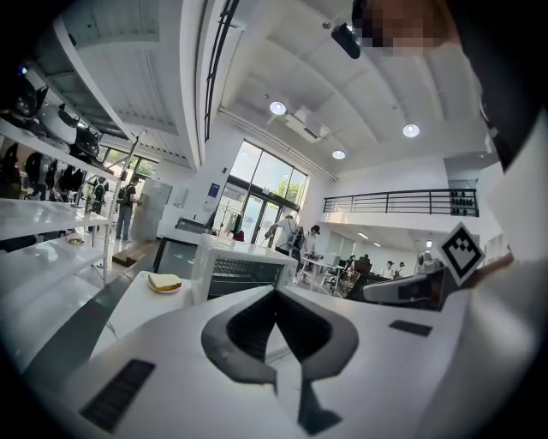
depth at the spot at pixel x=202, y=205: 382 cm
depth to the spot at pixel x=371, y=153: 416 cm
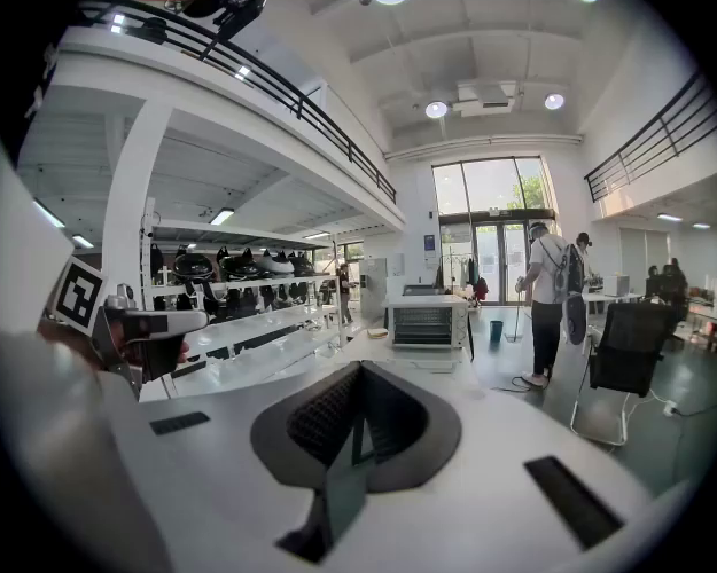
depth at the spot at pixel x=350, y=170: 226 cm
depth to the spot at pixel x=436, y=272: 445 cm
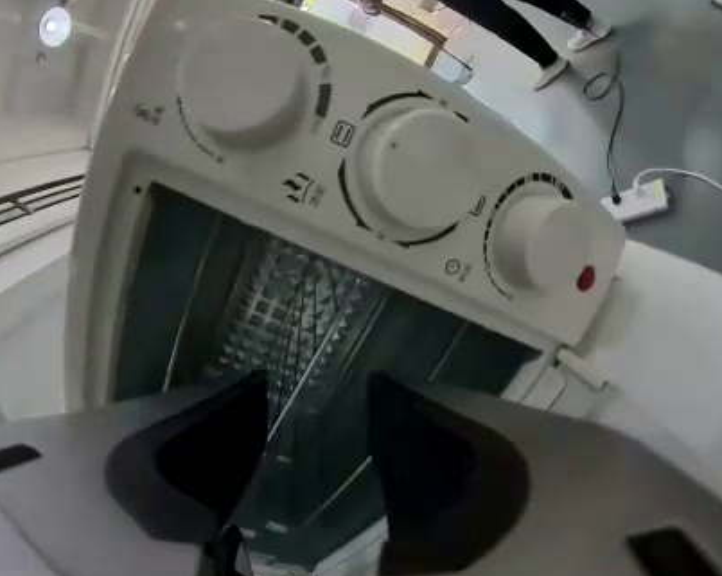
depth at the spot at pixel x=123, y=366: 12 cm
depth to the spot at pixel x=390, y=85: 8 cm
